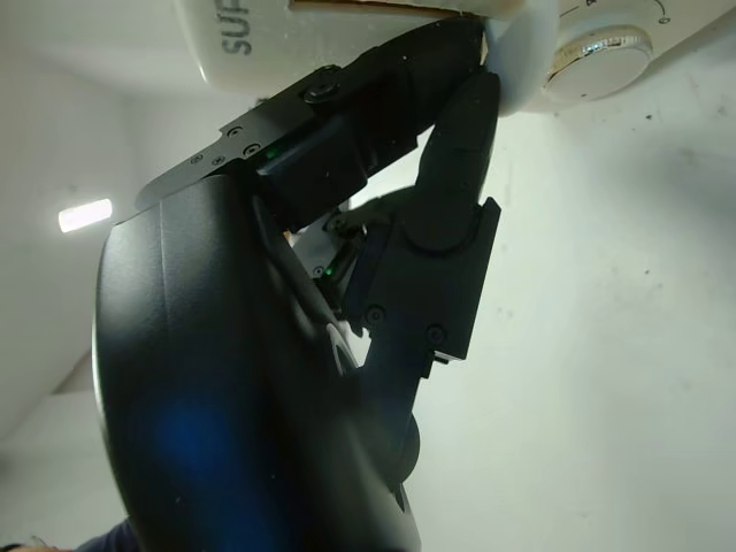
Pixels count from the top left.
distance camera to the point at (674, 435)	0.144m
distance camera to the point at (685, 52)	0.138m
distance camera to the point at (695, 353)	0.139m
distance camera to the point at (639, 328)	0.159m
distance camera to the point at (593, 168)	0.179m
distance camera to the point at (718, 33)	0.126m
